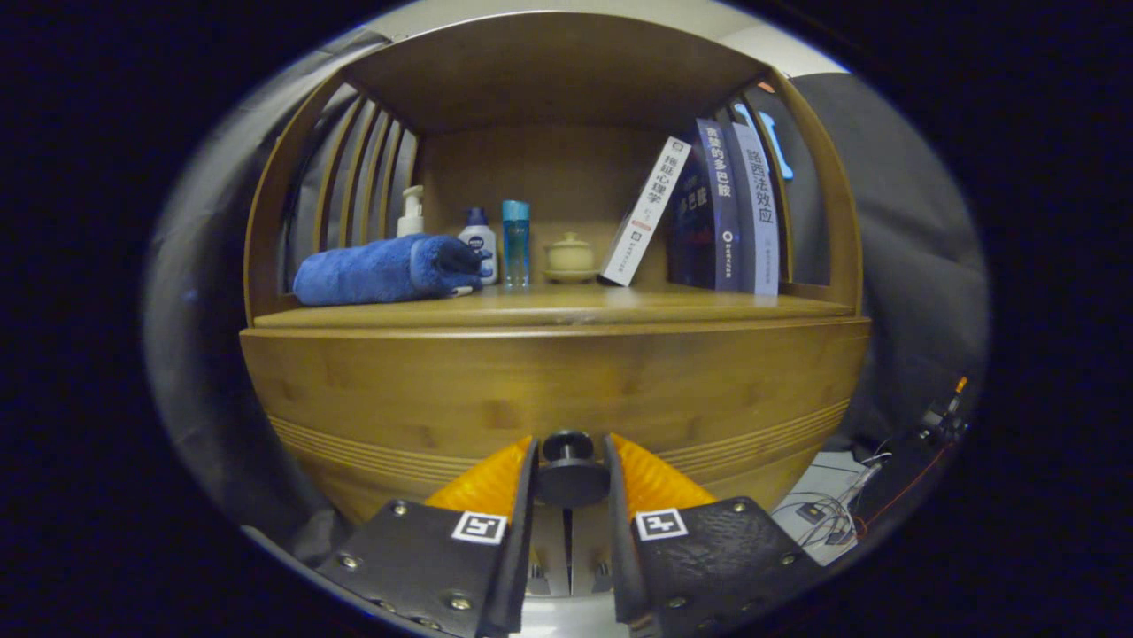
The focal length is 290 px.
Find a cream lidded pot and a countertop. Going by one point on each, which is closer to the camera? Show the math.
Cream lidded pot: pixel (569, 257), depth ≈ 37.8 cm
Countertop: pixel (566, 308), depth ≈ 15.4 cm
Compare the depths: 15.4 < 37.8
Closer: countertop
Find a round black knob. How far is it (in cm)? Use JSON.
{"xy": [569, 470], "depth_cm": 10.8}
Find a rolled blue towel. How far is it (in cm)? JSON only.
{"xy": [381, 268], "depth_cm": 18.4}
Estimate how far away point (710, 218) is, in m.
0.29
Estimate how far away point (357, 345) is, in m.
0.13
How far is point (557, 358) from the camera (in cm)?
14.1
